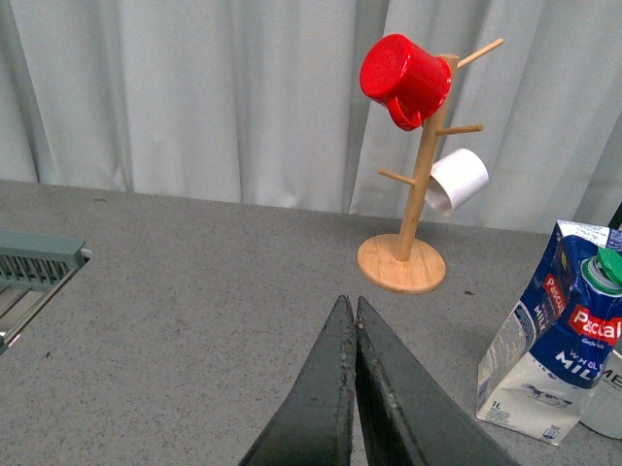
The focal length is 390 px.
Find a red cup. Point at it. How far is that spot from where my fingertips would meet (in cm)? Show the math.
Where the fingertips would meet: at (344, 320), depth: about 10.2 cm
Red cup: at (404, 80), depth: about 37.4 cm
Forward = object depth - fingertip depth = 37.4 - 10.2 = 27.2 cm
Right of the fingertips: about 8.2 cm
Down from the fingertips: about -17.6 cm
Straight-line distance = sqrt(forward^2 + right^2 + down^2) = sqrt(27.2^2 + 8.2^2 + (-17.6)^2) = 33.4 cm
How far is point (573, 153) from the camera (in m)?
0.600
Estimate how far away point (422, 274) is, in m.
0.550
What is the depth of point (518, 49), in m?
0.522
